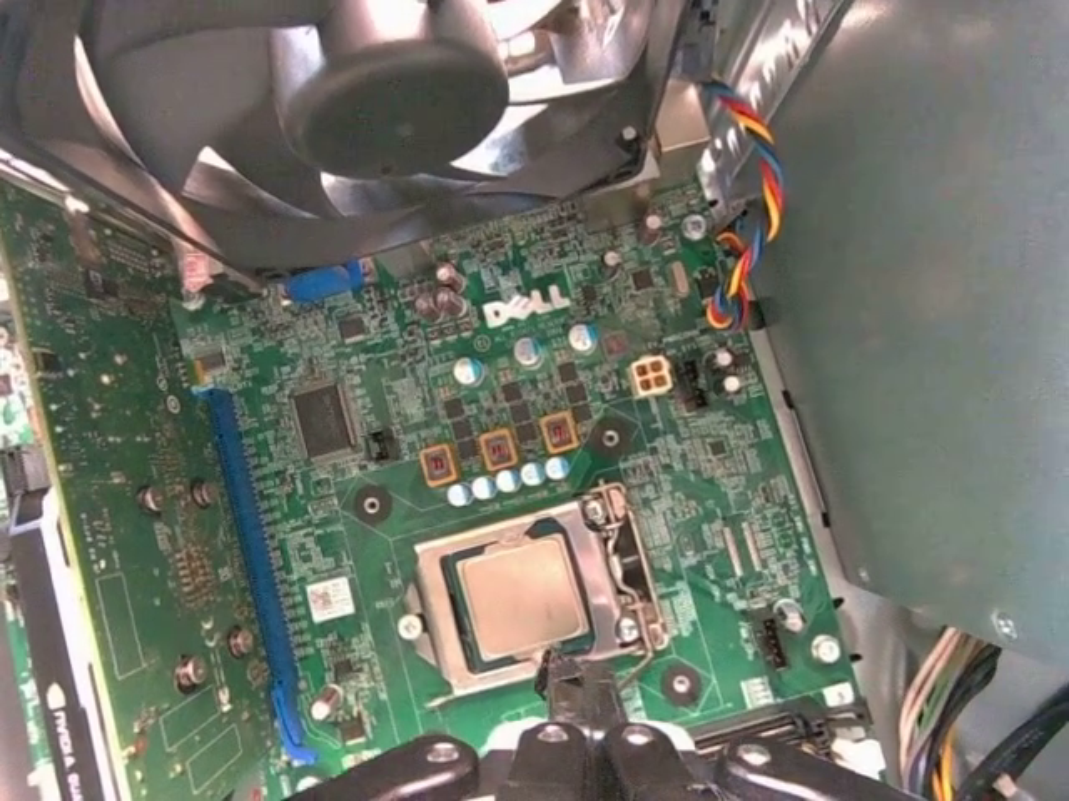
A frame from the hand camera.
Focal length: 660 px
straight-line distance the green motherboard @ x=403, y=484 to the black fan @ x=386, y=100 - 0.126 m
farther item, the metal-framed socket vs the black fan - the metal-framed socket
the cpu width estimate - 0.033 m
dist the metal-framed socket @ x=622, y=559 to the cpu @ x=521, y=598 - 0.032 m
